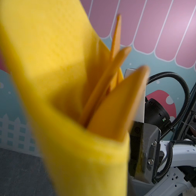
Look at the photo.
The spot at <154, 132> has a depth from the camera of 16.6 cm.
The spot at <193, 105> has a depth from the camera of 60.1 cm.
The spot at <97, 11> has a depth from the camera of 52.4 cm.
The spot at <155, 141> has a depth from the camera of 16.7 cm.
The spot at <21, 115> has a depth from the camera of 70.3 cm.
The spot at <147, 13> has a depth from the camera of 51.4 cm.
